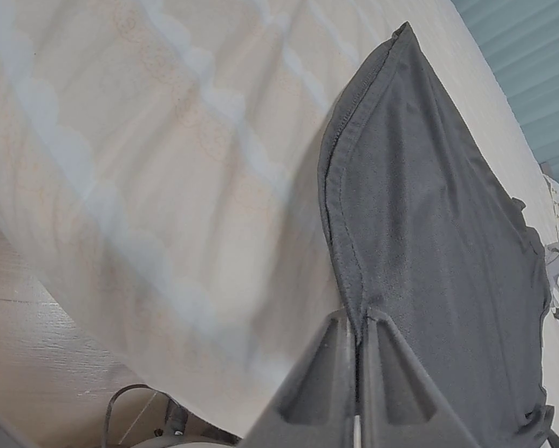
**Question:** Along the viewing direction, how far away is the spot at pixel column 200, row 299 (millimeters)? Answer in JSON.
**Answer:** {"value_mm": 123}

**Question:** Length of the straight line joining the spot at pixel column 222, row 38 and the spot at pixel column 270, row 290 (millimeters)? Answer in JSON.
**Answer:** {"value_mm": 143}

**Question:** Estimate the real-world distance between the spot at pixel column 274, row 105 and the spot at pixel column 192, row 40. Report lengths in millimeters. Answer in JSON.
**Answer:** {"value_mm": 61}

